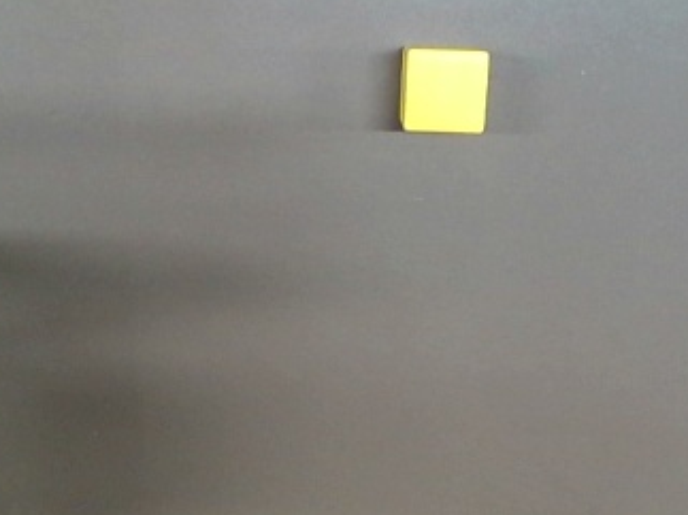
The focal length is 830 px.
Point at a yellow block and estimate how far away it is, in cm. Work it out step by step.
Pixel: (444, 92)
Edge pixels: (399, 88), (489, 92)
Size in pixels = sqrt((489 - 399)^2 + (92 - 88)^2) = 90 px
Physical size: about 5.7 cm
Depth = focal length * physical size / size in pixels = 830 * 5.7 / 90 = 52.6 cm
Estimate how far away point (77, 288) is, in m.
0.59
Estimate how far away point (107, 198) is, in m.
0.58
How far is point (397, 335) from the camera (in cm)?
60.2
